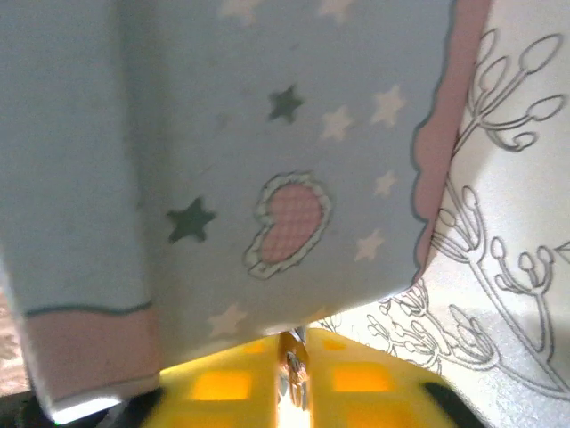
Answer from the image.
- What's the camera's distance to pixel [523, 326]?
- 0.062 m
- Estimate the distance from the camera to pixel [264, 341].
- 0.081 m
- Depth of pixel [516, 248] from the viewer?
- 0.061 m
- From pixel [523, 326], how far is pixel [344, 283]?
- 0.033 m
- How far away does pixel [497, 145] sit from the point where this was shot?
- 0.062 m
- Which is nearer to the camera, would you say: pixel [185, 170] or pixel [344, 283]?
- pixel [185, 170]
- From this vantage point, how far off is pixel [493, 247]?
- 0.065 m
